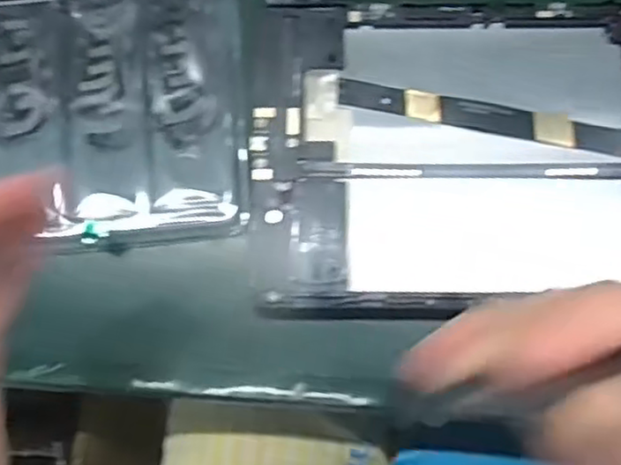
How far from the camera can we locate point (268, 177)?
315 mm

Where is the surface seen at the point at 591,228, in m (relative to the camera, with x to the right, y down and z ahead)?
(0.129, -0.003, 0.314)

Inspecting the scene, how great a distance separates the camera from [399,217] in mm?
318

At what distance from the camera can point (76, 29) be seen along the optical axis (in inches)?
13.55

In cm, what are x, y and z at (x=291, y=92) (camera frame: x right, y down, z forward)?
(-0.9, -6.9, 32.2)

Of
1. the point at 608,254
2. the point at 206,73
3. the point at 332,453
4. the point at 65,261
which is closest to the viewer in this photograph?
the point at 608,254

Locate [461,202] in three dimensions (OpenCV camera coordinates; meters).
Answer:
(0.072, -0.015, 0.320)

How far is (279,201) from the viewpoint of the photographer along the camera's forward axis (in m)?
0.314

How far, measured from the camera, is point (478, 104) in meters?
0.325

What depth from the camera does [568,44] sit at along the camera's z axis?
325 millimetres

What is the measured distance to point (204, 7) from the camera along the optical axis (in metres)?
0.346

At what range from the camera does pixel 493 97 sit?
325 millimetres

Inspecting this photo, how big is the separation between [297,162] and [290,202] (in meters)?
0.020

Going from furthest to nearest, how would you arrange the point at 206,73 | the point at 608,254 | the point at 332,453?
1. the point at 332,453
2. the point at 206,73
3. the point at 608,254

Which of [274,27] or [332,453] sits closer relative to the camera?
[274,27]

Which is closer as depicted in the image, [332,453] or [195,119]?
[195,119]

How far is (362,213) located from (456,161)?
5.2 cm

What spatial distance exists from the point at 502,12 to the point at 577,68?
4.6 cm

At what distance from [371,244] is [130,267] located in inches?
6.37

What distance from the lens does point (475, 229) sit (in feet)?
1.046

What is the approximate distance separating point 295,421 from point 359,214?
0.562 feet

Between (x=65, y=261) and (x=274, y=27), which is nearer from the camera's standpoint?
(x=274, y=27)

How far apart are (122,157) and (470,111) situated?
0.175 meters
